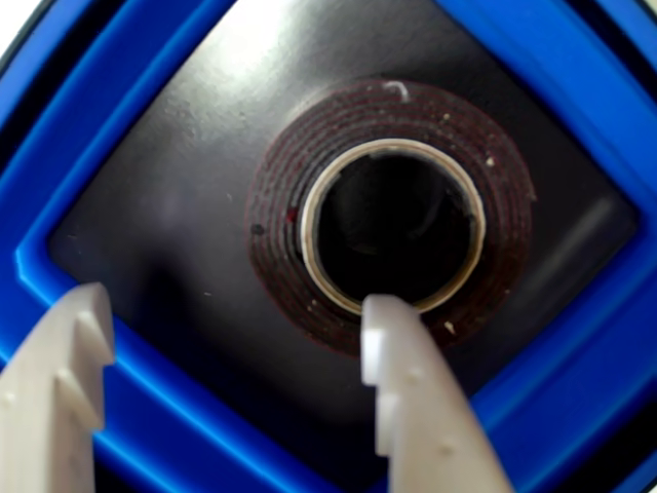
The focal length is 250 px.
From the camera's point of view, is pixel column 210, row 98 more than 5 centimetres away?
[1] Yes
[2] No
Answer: [1]
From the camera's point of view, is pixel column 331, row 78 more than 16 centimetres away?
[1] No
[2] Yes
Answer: [1]
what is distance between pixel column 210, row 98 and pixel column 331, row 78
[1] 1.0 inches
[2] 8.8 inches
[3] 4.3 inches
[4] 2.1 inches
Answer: [4]
